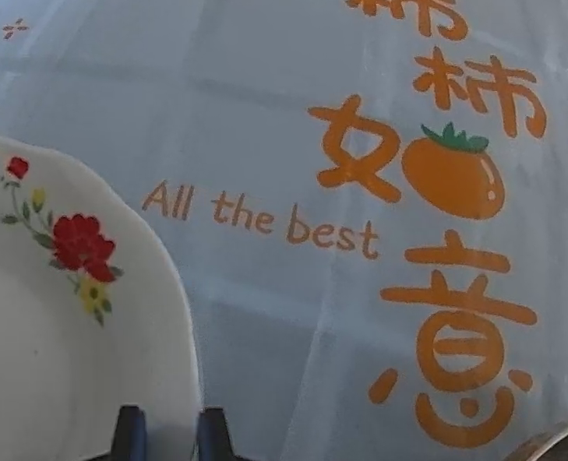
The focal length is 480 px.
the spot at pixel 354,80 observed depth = 9.8 inches
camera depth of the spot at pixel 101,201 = 5.4 inches
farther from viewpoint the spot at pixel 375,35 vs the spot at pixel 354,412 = The spot at pixel 375,35
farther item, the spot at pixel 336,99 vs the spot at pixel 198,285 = The spot at pixel 336,99
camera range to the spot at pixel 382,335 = 7.5 inches
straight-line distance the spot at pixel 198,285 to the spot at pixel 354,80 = 5.5 inches
